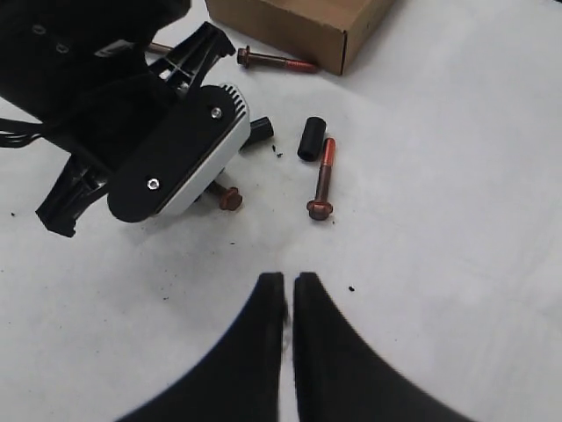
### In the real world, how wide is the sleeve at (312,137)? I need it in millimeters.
Approx. 19 mm.

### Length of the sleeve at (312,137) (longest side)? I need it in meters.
Approx. 0.039 m.

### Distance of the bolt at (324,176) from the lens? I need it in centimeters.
Approx. 34.5 cm.

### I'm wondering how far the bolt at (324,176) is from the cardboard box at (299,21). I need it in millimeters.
Approx. 134 mm.

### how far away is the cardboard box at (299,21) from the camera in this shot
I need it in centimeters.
Approx. 36.4 cm.

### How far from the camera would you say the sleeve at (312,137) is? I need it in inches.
Approx. 14.0 in.

